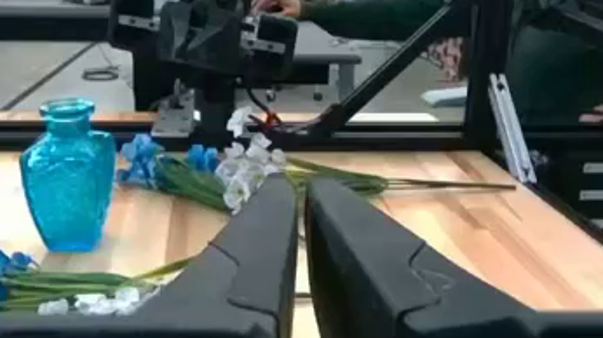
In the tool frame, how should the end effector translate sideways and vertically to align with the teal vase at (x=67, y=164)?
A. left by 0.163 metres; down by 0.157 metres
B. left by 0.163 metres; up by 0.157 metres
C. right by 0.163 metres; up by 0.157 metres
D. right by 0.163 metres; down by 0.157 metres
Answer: A.
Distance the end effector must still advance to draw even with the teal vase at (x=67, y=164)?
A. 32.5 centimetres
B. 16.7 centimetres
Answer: A.
